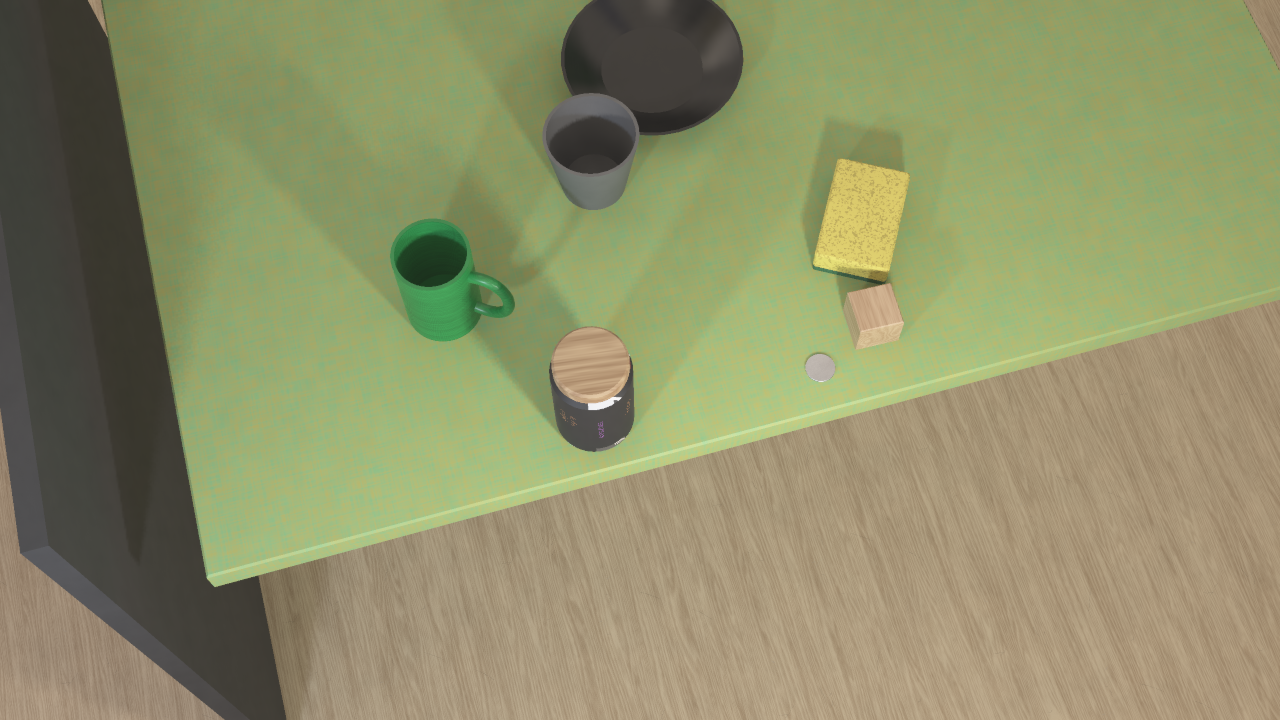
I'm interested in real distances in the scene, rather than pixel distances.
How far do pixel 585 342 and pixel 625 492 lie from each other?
2.663 ft

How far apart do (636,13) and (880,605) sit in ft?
2.757

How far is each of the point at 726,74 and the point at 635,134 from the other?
0.472 feet

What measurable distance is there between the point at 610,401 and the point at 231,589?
72.7 cm

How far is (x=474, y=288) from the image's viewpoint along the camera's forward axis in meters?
1.366

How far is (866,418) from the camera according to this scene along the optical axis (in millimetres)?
2103

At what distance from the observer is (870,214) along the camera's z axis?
1421 millimetres

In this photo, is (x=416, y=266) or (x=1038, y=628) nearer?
(x=416, y=266)

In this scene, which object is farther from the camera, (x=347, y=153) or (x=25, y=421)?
(x=347, y=153)

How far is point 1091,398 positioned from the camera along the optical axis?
211.2 centimetres

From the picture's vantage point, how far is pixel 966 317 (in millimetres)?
1413

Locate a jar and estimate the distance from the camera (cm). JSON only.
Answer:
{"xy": [592, 388], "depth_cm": 125.9}

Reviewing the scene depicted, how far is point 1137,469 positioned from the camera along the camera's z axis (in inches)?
81.62

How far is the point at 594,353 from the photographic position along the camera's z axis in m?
1.271

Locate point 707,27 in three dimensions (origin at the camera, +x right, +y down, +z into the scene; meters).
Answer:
(0.063, -0.308, 1.517)

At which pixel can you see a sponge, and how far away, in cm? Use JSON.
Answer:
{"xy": [861, 221], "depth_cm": 141.8}

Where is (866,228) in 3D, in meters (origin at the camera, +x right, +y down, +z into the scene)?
(0.196, -0.114, 1.415)

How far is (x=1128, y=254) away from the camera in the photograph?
4.711ft

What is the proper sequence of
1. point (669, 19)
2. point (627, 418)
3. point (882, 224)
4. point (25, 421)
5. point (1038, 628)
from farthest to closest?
point (1038, 628)
point (669, 19)
point (882, 224)
point (627, 418)
point (25, 421)
